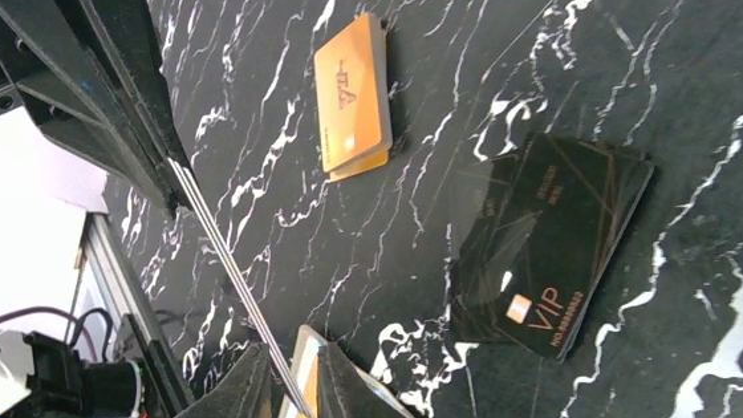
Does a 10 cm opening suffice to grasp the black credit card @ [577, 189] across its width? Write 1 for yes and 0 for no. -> 1
